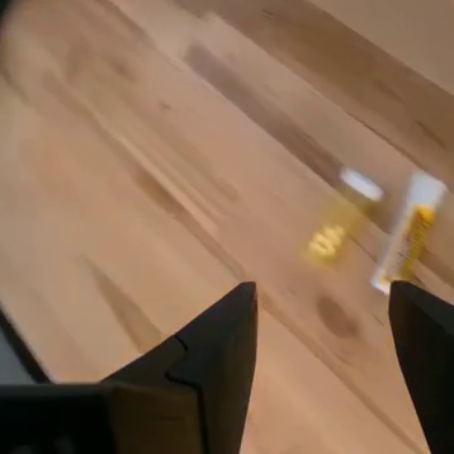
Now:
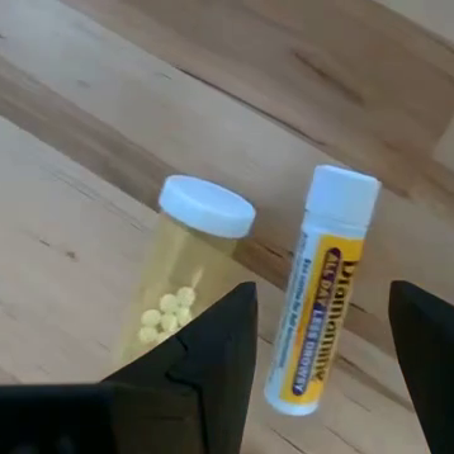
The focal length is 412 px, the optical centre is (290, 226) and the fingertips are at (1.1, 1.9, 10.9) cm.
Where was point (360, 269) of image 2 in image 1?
[431, 227]
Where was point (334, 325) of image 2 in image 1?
[412, 251]
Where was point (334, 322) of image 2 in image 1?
[413, 249]
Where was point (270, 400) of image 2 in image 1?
[373, 283]
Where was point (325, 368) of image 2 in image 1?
[404, 271]
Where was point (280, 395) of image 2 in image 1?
[380, 280]
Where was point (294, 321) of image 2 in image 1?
[393, 245]
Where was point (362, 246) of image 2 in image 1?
[434, 216]
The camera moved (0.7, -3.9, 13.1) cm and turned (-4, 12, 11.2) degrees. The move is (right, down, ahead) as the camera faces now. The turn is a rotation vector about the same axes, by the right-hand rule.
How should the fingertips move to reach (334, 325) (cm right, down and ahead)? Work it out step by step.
In image 1: (412, 251)
Lens distortion: small
Without the rotation = (412, 251) rotated by (4, -12, -11.2) degrees = (323, 207)
Parallax in y = 207 - 325 = -118 px
Pixels from centre = 207 - 226 = -19 px
Depth = (focal length * move down - pixels from centre * move ahead) / parallax = (412 * (-3.9) - (-19) * 13.1) / (-118) = (-1606.8 - (-248.9)) / (-118) = -1357.9 / (-118) = 11.5 cm
Right of the camera = (x - centre x) * depth / focal length = (334 - 290) * 11.5 / 412 = 1.2 cm
Down from the camera = (y - centre y) * depth / focal length = (325 - 226) * 11.5 / 412 = 2.8 cm
Offset = (right, down, depth) - fingertips = (1.2, 2.8, 11.5) - (1.1, 1.9, 10.9) = (0.1, 0.9, 0.6) cm
If I closed now, would that point be between the fingertips? maybe
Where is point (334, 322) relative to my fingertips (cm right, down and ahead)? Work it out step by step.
In image 1: (413, 249)
Lens distortion: small
Without the rotation = (413, 249) rotated by (4, -12, -11.2) degrees = (323, 205)
Parallax in y = 205 - 322 = -117 px
Pixels from centre = 205 - 226 = -21 px
Depth = (focal length * move down - pixels from centre * move ahead) / parallax = (412 * (-3.9) - (-21) * 13.1) / (-117) = (-1606.8 - (-275.1)) / (-117) = -1331.7 / (-117) = 11.4 cm
Right of the camera = (x - centre x) * depth / focal length = (334 - 290) * 11.4 / 412 = 1.2 cm
Down from the camera = (y - centre y) * depth / focal length = (322 - 226) * 11.4 / 412 = 2.7 cm
Offset = (right, down, depth) - fingertips = (1.2, 2.7, 11.4) - (1.1, 1.9, 10.9) = (0.1, 0.8, 0.5) cm
If I closed now, would that point be between the fingertips? yes
